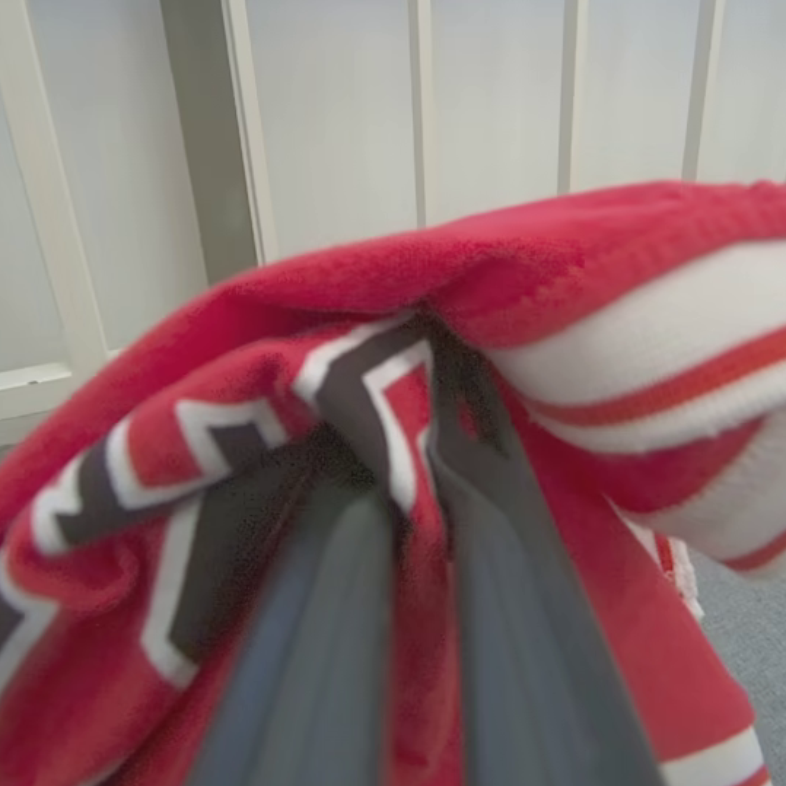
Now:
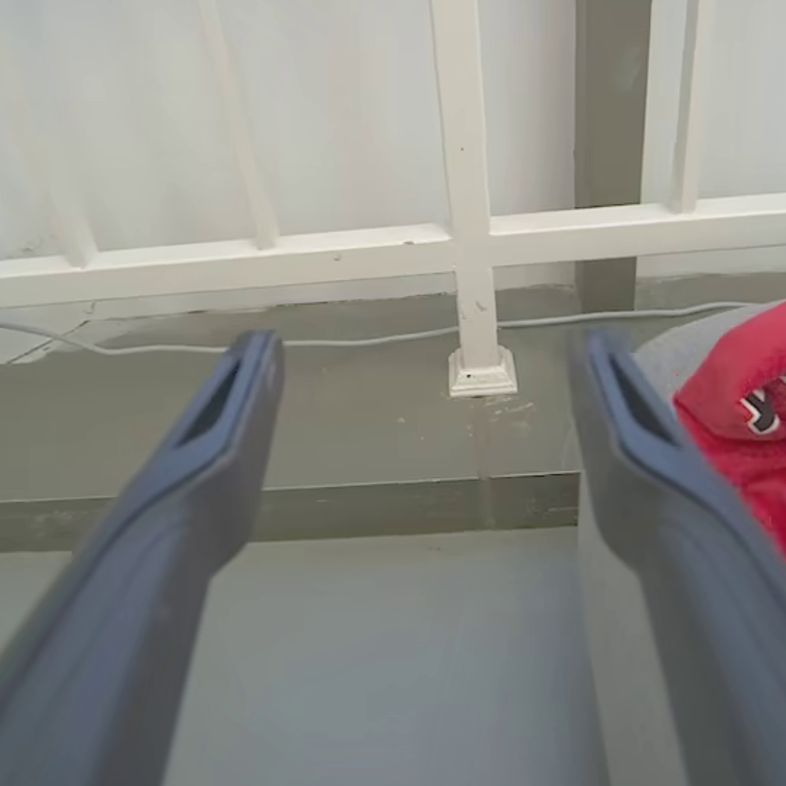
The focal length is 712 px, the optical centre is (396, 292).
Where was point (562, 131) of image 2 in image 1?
[194, 264]
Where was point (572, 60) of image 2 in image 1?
[193, 204]
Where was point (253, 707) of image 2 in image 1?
out of view
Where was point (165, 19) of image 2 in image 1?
out of view
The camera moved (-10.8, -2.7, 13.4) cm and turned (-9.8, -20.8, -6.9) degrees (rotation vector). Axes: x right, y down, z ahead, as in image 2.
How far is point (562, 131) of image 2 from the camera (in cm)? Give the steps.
Match in image 1: (194, 264)
Lens distortion: small
With the camera's turn undone = (194, 264) rotated by (9.8, 20.8, 6.9) degrees = (468, 134)
Parallax in x = 468 - 562 = -94 px
Pixels from centre = 468 - 396 = 72 px
Depth = (focal length * move right - pixels from centre * move ahead) / parallax = (712 * (-10.8) - 72 * 13.4) / (-94) = (-7689.6 - 964.8) / (-94) = -8654.4 / (-94) = 92.1 cm
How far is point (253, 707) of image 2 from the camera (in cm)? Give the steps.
Match in image 1: out of view, so can't triangulate
Estimated depth: about 58.0 cm
